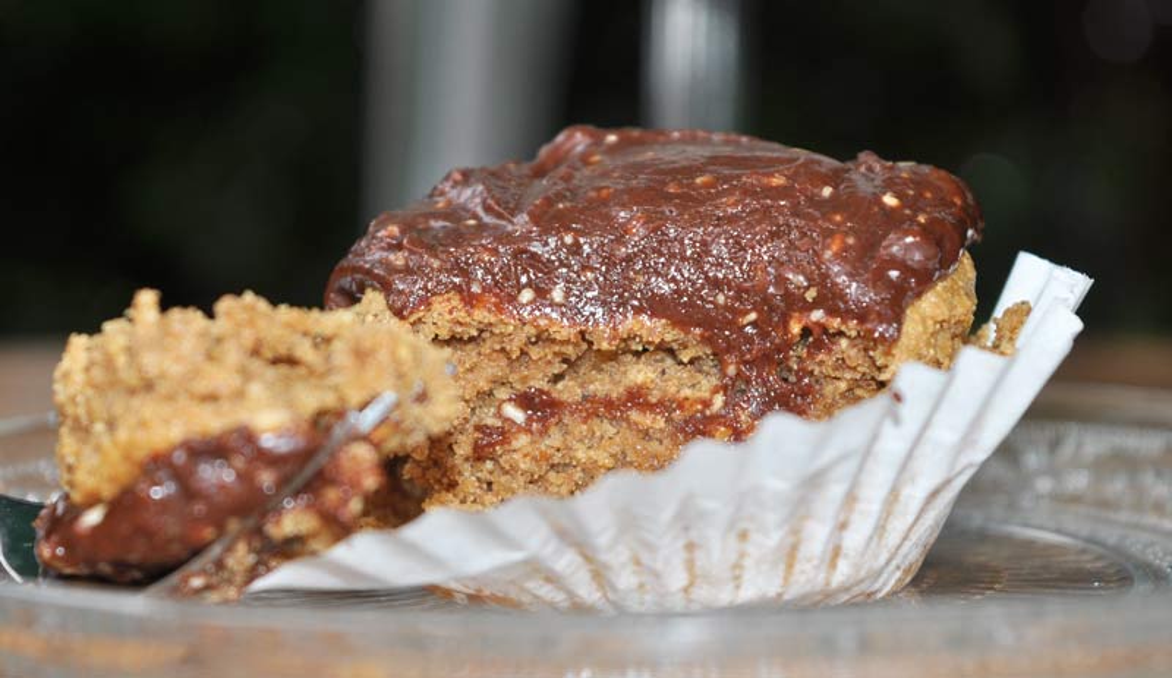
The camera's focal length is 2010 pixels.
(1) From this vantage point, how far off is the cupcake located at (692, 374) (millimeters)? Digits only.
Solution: 202
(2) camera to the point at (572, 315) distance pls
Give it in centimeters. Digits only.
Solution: 19.9
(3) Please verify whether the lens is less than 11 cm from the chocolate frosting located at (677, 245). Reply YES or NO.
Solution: NO
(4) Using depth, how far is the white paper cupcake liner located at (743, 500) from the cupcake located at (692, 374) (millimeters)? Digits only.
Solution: 23
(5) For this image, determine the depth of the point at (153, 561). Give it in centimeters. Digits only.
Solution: 17.5
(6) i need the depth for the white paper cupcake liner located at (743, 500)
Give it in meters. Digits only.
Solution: 0.183
